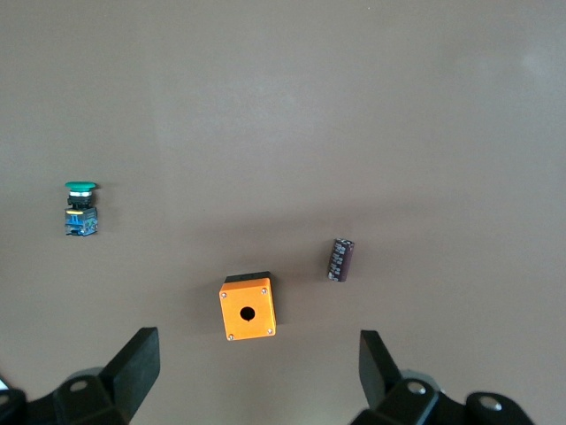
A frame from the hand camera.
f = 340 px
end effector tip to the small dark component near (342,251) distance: 36.9 centimetres.
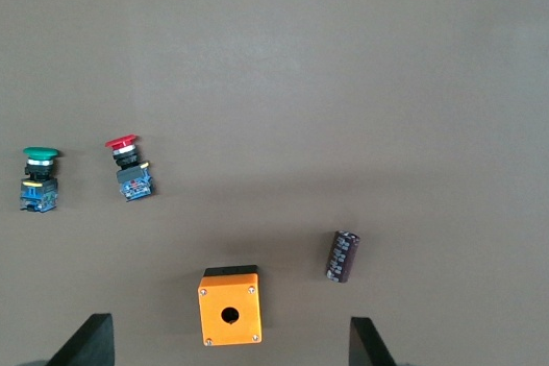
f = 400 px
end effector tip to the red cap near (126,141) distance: 38.2 centimetres.
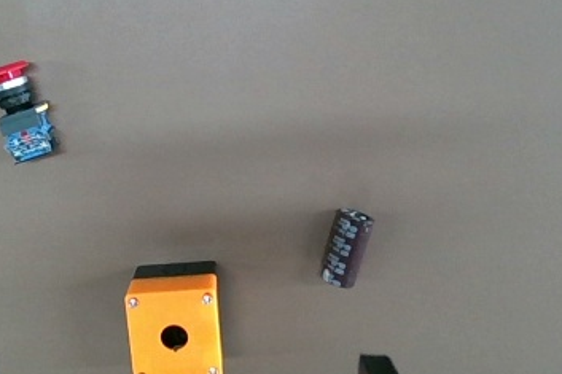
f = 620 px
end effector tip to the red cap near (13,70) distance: 38.0 centimetres.
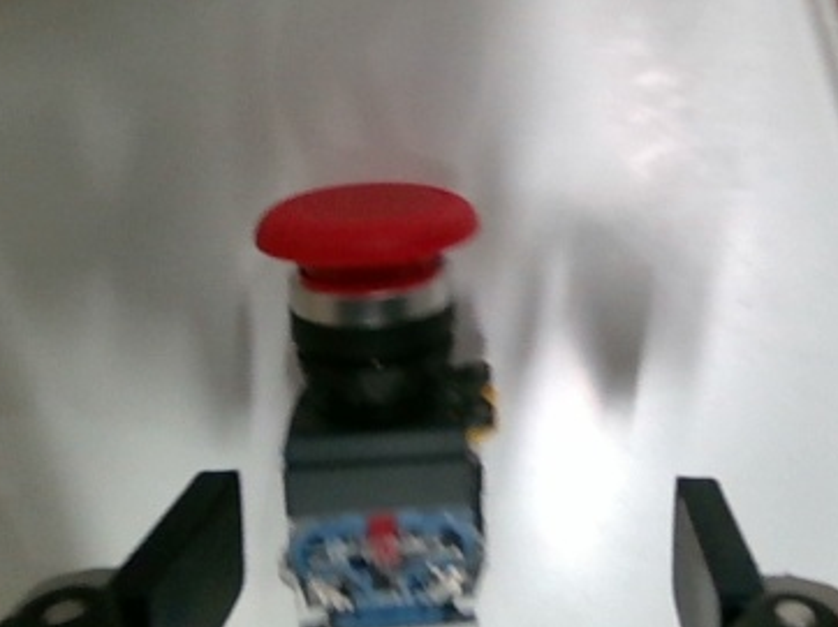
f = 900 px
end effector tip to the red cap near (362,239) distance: 5.3 centimetres.
